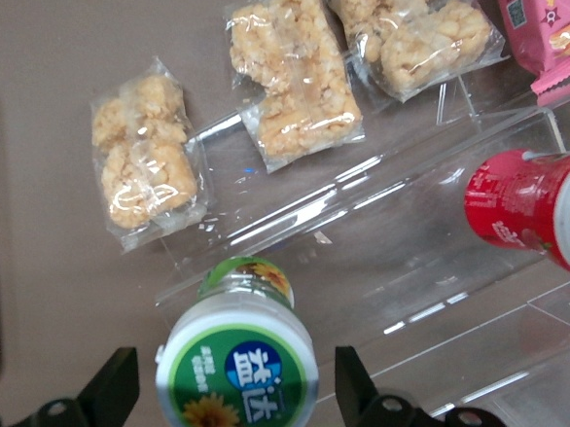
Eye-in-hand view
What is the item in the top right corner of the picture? A pink snack packet
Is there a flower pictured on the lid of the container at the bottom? Yes, there is a yellow flower on the lid's green label.
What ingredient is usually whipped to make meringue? Egg whites
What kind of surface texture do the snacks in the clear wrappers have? They look bumpy and lumpy, as if made of puffed pieces stuck together.
